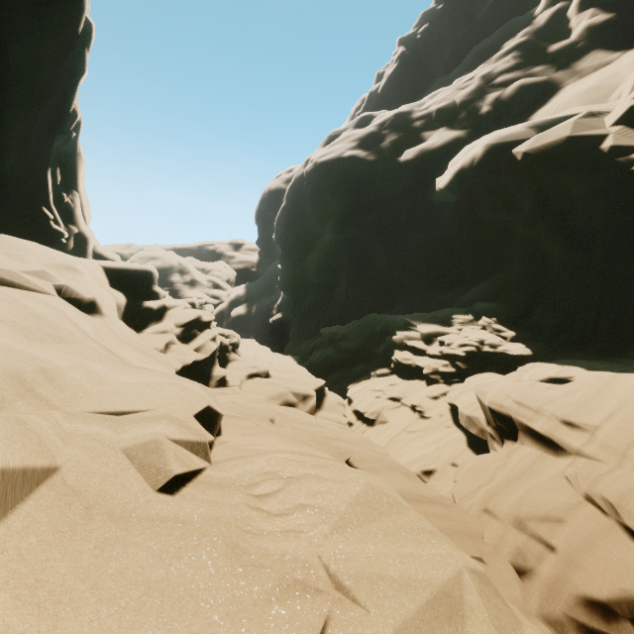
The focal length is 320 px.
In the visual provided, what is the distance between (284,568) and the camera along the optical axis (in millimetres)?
1571

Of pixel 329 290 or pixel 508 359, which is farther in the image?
pixel 329 290

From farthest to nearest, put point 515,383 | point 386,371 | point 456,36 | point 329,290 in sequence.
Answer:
point 456,36, point 329,290, point 386,371, point 515,383

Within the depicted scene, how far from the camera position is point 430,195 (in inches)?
1186

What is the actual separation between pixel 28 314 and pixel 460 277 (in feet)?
89.6

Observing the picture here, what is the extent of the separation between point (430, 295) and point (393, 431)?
48.5ft

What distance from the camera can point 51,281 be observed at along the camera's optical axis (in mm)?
5219

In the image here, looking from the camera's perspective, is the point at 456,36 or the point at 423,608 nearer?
the point at 423,608

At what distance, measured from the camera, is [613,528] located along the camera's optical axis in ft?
21.2

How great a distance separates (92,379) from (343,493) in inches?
98.9

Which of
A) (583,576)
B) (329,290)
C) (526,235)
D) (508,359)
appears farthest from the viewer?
(329,290)

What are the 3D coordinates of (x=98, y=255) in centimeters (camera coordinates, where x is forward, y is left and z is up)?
(2661, 1834, 520)

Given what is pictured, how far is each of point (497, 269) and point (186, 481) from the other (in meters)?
26.5

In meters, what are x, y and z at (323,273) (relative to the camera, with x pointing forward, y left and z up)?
(45.19, -0.92, 6.14)

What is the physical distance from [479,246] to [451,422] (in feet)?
51.2

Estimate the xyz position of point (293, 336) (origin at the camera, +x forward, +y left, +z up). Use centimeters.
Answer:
(4984, 366, -304)

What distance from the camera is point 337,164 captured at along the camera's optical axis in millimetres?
39844

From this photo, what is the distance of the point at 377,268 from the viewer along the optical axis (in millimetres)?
34812

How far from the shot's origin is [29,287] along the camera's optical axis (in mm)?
4543

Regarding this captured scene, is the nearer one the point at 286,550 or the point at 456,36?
the point at 286,550

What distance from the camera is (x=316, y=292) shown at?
46.7 meters

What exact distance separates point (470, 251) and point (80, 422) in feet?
88.6

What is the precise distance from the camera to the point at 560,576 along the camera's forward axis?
6176 millimetres
